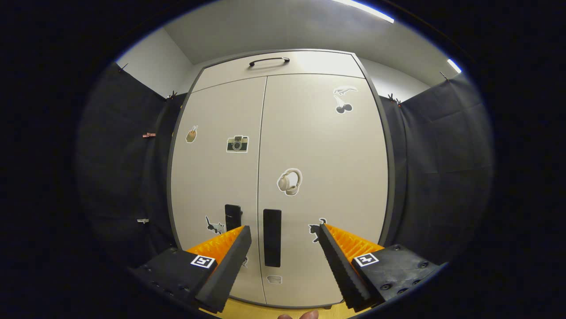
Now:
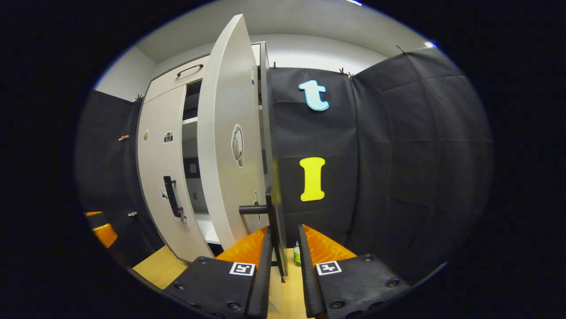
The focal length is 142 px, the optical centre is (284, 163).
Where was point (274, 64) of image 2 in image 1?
hidden
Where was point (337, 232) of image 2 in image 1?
hidden
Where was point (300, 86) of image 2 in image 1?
hidden
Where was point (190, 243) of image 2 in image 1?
hidden
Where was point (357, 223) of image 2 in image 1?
hidden
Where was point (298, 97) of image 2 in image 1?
hidden
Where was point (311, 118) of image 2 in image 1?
hidden
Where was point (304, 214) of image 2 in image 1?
hidden
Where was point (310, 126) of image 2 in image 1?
hidden
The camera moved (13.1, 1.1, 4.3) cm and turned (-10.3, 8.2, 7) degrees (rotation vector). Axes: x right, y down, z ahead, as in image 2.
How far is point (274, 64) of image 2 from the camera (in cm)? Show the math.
In image 1: hidden, so can't triangulate
Depth by eye: about 94.5 cm
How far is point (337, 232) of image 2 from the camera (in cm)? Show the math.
In image 1: hidden, so can't triangulate
Depth by eye: about 107.6 cm
